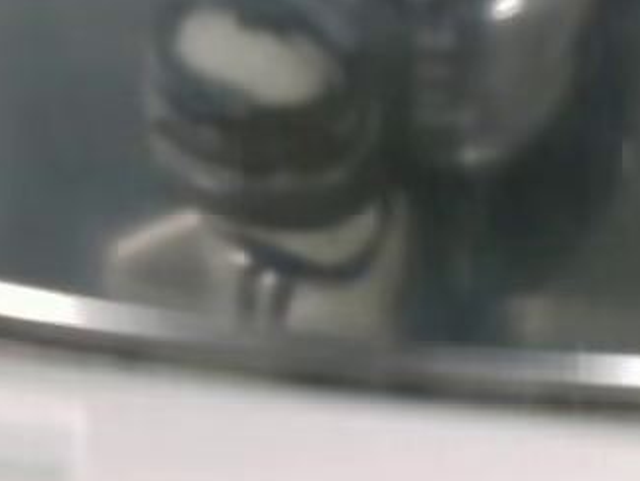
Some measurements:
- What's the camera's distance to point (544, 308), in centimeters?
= 14.2
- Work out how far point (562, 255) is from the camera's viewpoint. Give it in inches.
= 5.7
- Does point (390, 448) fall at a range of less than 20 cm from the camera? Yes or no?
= yes
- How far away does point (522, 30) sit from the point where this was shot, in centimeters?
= 15.0
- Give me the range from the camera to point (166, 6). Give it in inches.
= 5.9
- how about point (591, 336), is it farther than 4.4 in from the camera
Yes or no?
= yes
